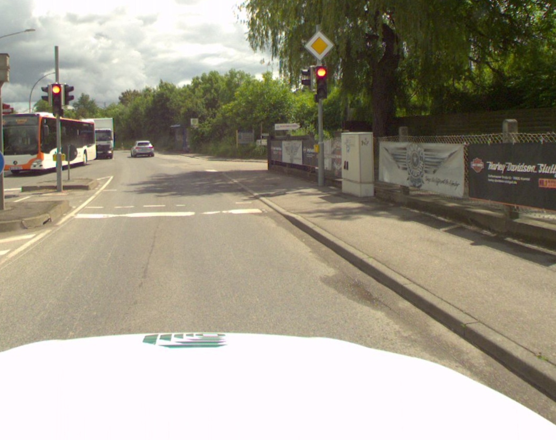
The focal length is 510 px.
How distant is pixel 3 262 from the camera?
19.8 ft

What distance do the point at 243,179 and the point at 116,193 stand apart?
15.2 ft

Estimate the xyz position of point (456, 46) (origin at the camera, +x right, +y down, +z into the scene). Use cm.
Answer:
(626, -623, 1922)

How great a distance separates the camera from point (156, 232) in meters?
8.15

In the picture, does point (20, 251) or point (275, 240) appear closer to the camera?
point (20, 251)

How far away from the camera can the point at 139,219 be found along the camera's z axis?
9452 mm

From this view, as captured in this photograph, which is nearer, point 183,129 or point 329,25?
point 329,25

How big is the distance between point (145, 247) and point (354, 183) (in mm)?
5834

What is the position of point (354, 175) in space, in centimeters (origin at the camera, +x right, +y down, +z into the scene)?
(155, -99, 1156)

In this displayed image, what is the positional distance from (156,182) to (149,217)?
25.6ft

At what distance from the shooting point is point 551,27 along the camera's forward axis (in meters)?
22.7

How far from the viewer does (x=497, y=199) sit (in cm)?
757

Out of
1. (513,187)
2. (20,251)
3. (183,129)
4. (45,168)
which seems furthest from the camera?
(183,129)

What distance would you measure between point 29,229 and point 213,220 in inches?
129

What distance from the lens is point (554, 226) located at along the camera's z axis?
6.84m

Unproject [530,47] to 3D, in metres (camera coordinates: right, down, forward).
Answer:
(10.91, -7.69, 24.39)

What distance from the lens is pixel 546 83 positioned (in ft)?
67.6

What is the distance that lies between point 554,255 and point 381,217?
2982 mm

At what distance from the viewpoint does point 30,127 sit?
862 inches

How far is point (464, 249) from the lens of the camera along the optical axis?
6.57 meters

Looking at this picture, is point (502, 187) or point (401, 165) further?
point (401, 165)

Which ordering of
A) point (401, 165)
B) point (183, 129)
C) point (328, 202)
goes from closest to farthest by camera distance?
point (401, 165), point (328, 202), point (183, 129)

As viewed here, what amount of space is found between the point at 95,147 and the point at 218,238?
2796 cm
